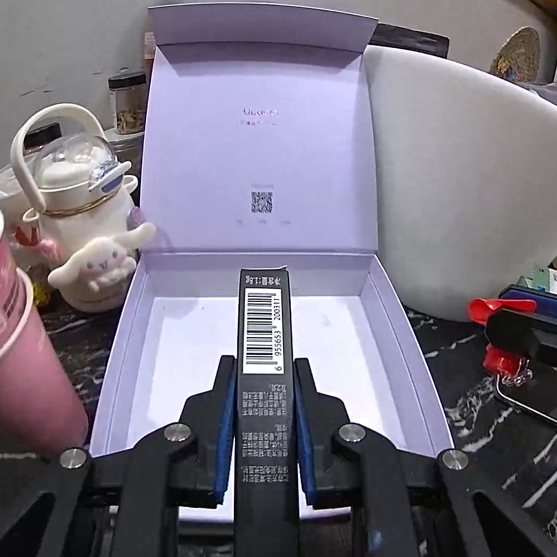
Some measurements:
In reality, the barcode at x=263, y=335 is 0.5 inches wide.
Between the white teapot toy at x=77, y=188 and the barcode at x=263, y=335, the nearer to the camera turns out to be the barcode.
